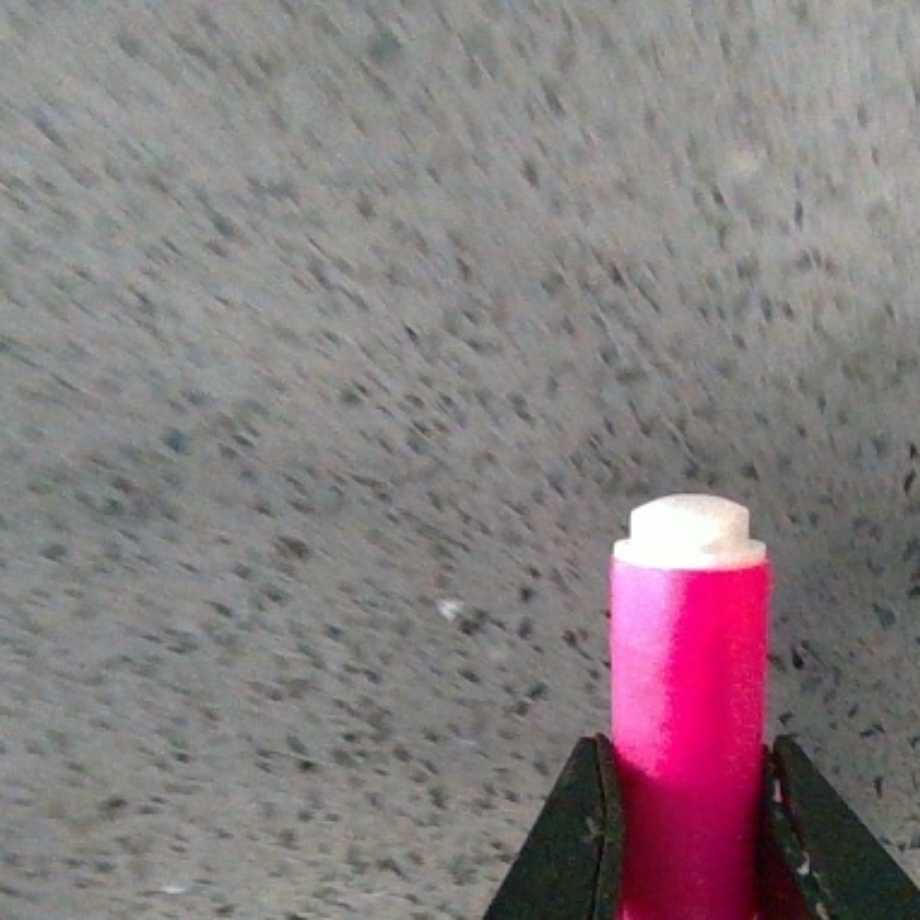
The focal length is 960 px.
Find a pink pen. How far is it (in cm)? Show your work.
Pixel: (687, 579)
Edge pixels: (625, 808), (755, 812)
Size in pixels = sqrt((755 - 625)**2 + (812 - 808)**2) = 130 px
Actual size ~ 1.2 cm
Distance from the camera = focal length * actual size / size in pixels = 960 * 1.2 / 130 = 8.9 cm
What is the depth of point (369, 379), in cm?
13.4
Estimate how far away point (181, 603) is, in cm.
14.1
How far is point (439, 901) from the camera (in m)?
0.134
